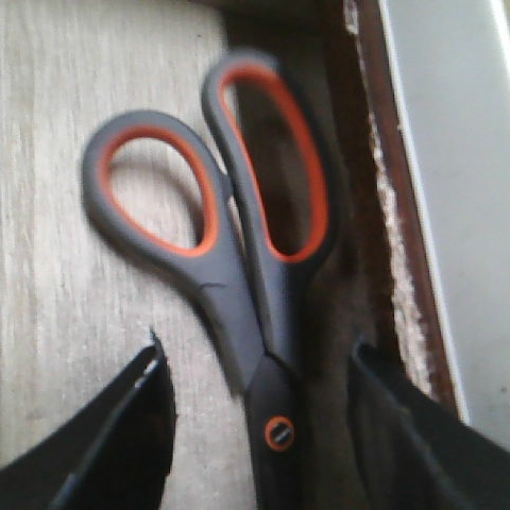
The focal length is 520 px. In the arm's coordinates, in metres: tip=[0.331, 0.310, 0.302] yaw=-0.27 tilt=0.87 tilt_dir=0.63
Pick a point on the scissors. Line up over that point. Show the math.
Scissors: at (242, 244)
Where the gripper would land: (272, 386)
Offset right in the image: about 0.016 m, ignoring height (the point only appears left of the landing spot because of the viewpoint)
Offset up in the image: about 0.044 m
Image right, in the arm's axes = (cos(yaw), sin(yaw)) = (cos(-0.27), sin(-0.27)) = (0.964, -0.267)
Image up, in the arm's axes = (-sin(yaw), cos(yaw)) = (0.267, 0.964)
Move = offset right * image right + offset up * image up = 0.016 * (0.964, -0.267) + 0.044 * (0.267, 0.964) = (0.027, 0.038) m
Goal = tip + move = (0.331, 0.310) + (0.027, 0.038) = (0.358, 0.348) m
Length of the move = sqrt(0.027^2 + 0.038^2) = 0.047 m
Lined up already (within 0.02 m)? 0.047 >= 0.02, so no
